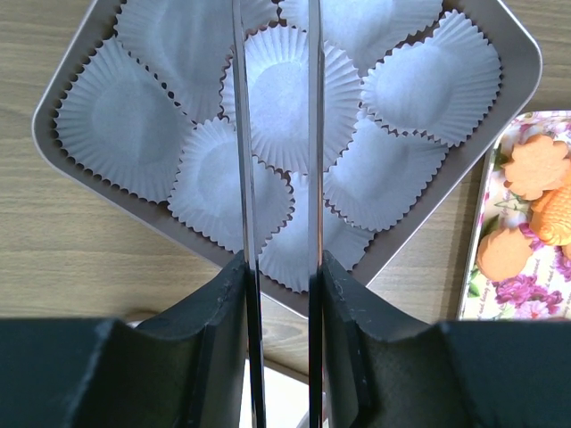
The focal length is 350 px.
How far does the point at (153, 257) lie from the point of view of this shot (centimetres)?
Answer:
Around 23.8cm.
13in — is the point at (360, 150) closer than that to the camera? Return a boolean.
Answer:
true
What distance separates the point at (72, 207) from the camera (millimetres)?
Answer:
221mm.
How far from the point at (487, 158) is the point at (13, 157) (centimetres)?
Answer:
Straight line: 29.8cm.
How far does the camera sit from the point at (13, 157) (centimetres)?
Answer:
Roughly 20.7cm.
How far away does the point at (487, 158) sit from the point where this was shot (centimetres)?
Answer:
Approximately 23.0cm.
